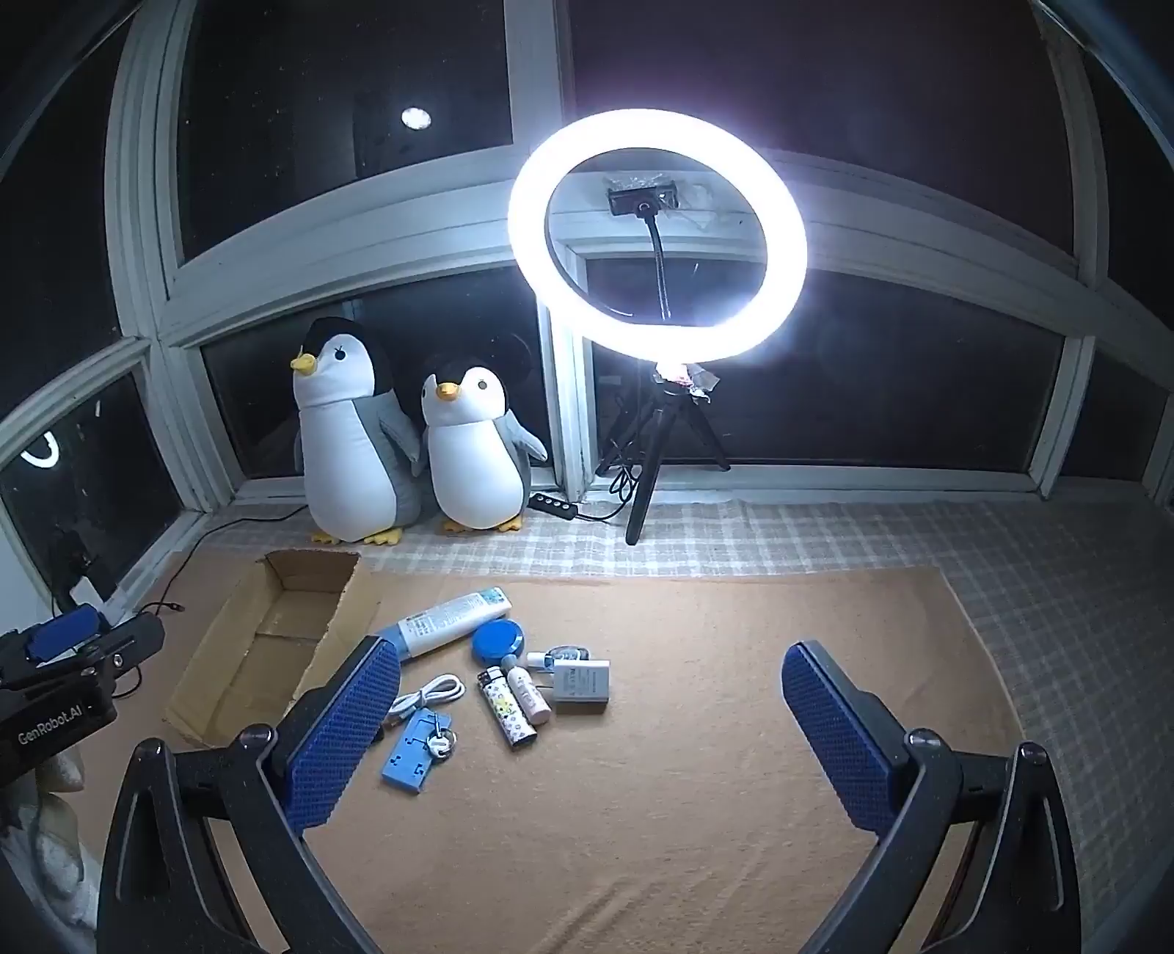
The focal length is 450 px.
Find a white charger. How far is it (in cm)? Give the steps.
Location: (580, 680)
Edges: (552, 680), (609, 681)
Apparent span = sqrt((609 - 552)^2 + (681 - 680)^2) = 57 px
Actual span ≈ 4.7 cm
Depth = focal length * actual span / apparent span = 450 * 4.7 / 57 = 37.1 cm
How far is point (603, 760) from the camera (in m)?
0.322
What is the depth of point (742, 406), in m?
0.584
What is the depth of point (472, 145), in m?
0.377
